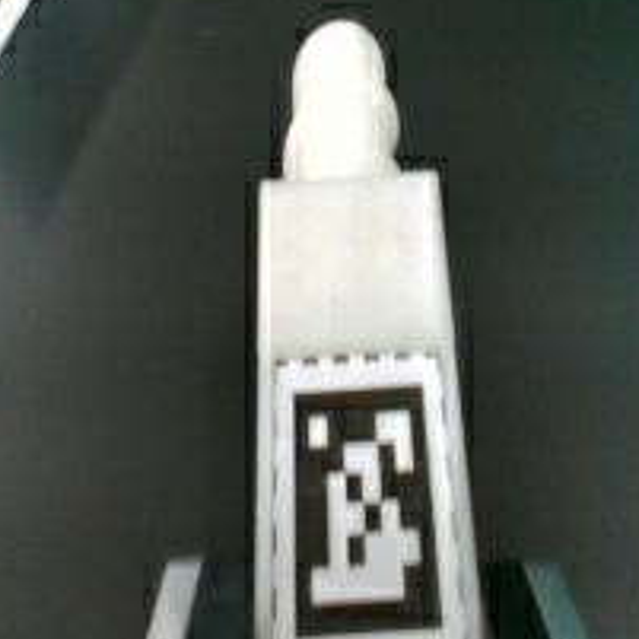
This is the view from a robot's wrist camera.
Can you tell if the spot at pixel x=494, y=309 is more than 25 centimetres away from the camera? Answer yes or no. No.
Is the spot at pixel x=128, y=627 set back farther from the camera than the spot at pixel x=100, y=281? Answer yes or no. No.
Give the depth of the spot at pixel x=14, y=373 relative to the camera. 12.1 centimetres.
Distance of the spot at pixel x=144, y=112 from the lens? 13.8 centimetres.
